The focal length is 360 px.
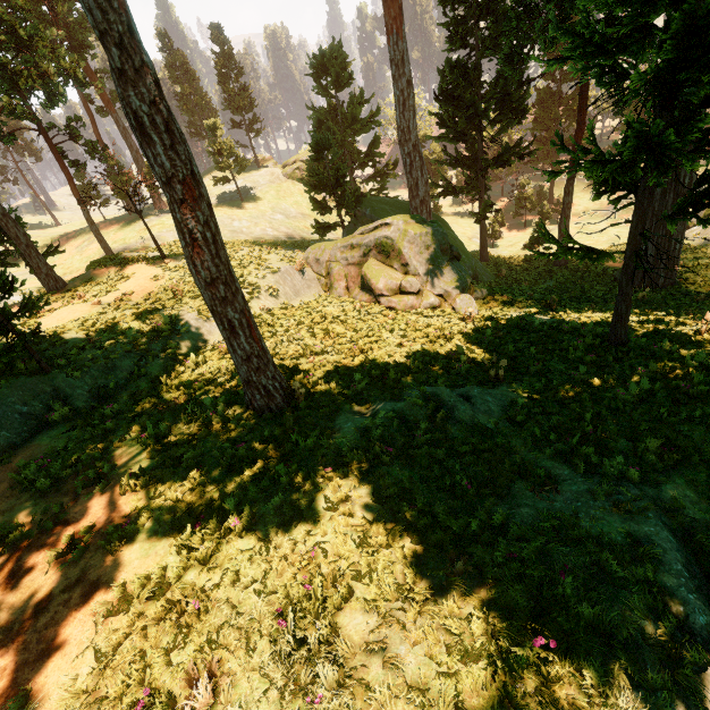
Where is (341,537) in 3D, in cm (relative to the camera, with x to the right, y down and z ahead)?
(-19, 263, 528)

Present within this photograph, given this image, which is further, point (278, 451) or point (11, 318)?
point (11, 318)

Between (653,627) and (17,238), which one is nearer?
(653,627)

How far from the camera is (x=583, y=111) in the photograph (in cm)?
2386

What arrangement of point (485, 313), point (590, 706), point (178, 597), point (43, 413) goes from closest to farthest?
point (590, 706), point (178, 597), point (43, 413), point (485, 313)

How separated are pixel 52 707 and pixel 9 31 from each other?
116 ft

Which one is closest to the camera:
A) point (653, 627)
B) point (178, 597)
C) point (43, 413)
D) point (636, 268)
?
point (653, 627)

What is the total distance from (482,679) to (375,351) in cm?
875

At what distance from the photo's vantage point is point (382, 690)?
3484 mm

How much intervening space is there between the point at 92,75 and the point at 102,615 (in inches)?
2035

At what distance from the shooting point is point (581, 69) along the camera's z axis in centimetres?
899

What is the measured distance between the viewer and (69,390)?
971cm

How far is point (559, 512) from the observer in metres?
5.19

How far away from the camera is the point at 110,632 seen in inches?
174

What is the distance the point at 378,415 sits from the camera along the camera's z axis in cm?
752

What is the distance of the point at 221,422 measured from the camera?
811 centimetres

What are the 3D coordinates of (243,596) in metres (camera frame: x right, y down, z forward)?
(-1.43, 3.08, 4.67)

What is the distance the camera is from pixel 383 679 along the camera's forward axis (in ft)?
11.9

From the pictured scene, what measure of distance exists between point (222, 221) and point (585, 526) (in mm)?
42274

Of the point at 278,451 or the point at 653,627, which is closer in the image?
the point at 653,627

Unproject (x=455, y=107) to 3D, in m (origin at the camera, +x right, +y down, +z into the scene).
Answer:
(7.56, -18.73, 27.26)

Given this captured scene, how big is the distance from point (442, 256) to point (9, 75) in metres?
28.2

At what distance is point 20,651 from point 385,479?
522 centimetres
